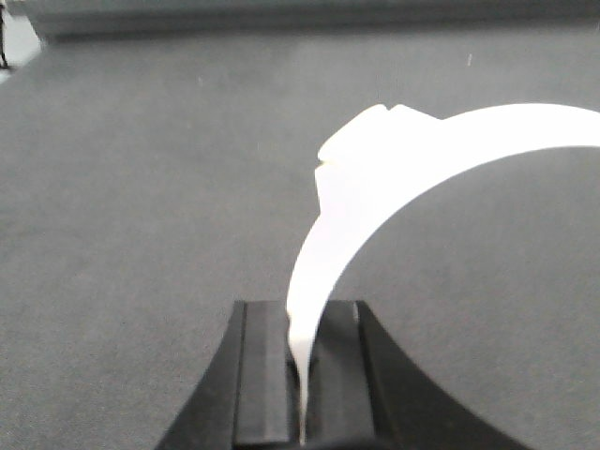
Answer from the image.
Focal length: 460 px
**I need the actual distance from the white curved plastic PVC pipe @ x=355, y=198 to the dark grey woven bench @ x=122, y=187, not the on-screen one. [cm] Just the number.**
49.7

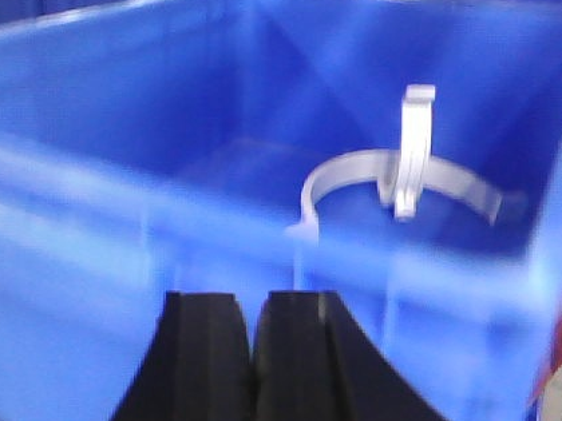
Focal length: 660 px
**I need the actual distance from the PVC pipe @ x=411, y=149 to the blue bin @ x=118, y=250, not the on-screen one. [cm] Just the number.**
31.2

